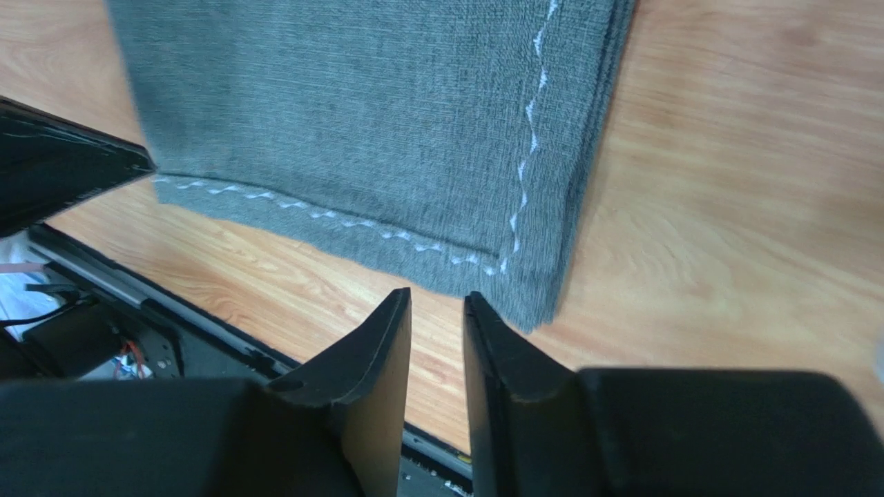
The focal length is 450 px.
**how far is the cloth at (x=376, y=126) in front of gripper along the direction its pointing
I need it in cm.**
9.4

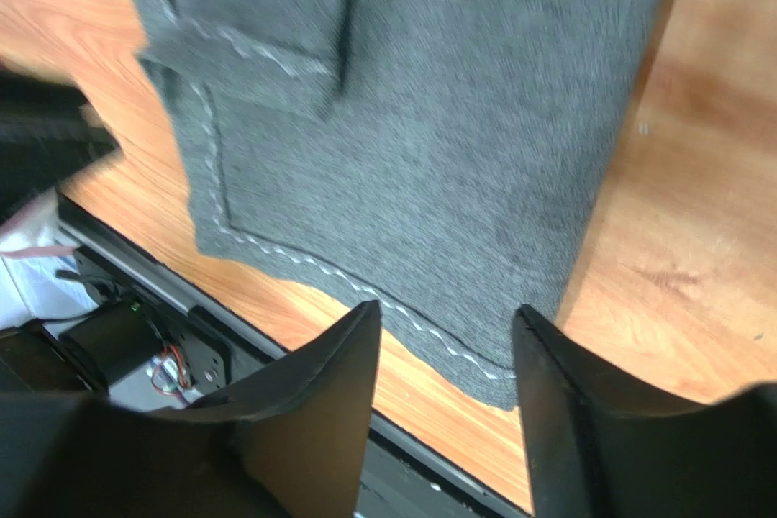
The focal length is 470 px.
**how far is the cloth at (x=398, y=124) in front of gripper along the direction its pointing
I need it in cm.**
9.5

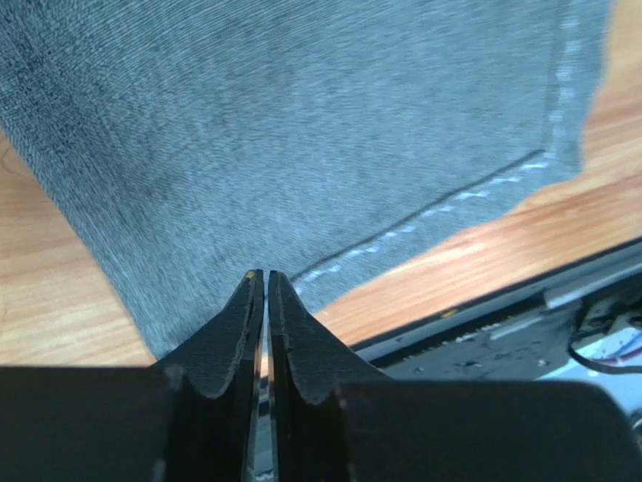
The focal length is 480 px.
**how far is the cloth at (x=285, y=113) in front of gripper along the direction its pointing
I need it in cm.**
6.9

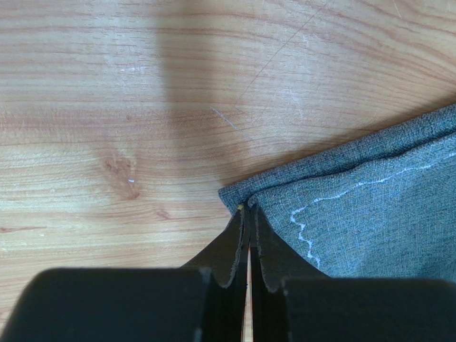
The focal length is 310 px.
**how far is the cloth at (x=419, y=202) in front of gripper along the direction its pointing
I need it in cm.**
2.5

